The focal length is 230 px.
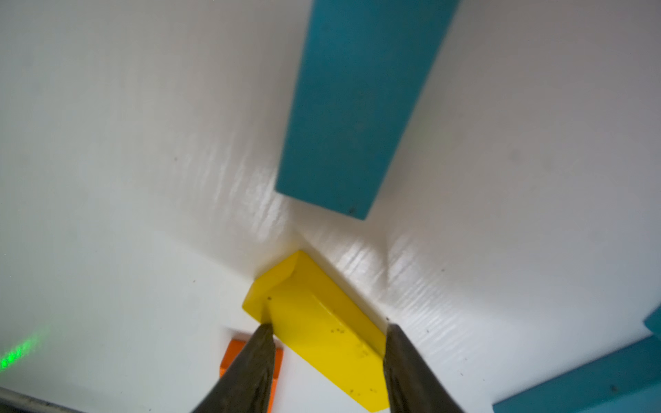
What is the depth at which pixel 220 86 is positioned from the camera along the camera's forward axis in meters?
0.068

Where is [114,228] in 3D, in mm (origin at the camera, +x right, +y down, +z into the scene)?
(-87, 8, 93)

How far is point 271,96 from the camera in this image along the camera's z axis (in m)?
0.070

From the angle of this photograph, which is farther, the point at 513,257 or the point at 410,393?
the point at 513,257

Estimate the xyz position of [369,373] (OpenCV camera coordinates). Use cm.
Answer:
(1.9, 7.2, 10.7)

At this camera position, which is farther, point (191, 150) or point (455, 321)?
point (455, 321)

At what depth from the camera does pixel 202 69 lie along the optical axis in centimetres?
6.7

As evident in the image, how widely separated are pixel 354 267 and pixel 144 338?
0.402 ft

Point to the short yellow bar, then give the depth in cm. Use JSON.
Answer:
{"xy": [307, 293], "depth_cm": 8.6}

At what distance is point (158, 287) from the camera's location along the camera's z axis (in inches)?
4.21

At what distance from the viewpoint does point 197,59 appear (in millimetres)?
66

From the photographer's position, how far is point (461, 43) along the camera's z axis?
0.201 feet

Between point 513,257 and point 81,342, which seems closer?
point 513,257

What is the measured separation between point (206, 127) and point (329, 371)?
0.110 meters

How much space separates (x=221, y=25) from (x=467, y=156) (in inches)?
3.14

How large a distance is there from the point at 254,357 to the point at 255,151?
2.47 inches

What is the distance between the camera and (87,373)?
0.144m

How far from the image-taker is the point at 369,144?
0.204 feet
